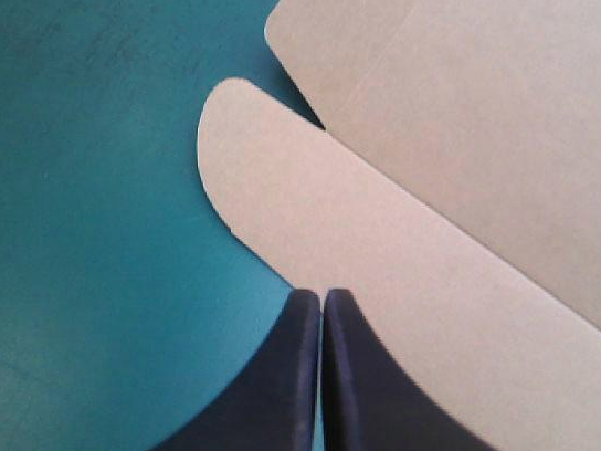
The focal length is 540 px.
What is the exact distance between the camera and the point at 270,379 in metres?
0.084

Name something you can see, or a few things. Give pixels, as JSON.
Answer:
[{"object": "lid", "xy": [492, 90]}]

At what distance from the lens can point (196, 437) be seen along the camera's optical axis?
69mm

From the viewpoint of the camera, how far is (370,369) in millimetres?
87

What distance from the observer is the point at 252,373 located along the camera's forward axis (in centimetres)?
8.6

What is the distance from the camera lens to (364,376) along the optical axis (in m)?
0.085

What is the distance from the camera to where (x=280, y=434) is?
0.228 feet

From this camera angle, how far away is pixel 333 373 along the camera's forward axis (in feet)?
0.299

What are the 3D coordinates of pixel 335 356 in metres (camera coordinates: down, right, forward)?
(0.022, 0.006, 0.092)

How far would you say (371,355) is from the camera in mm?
92
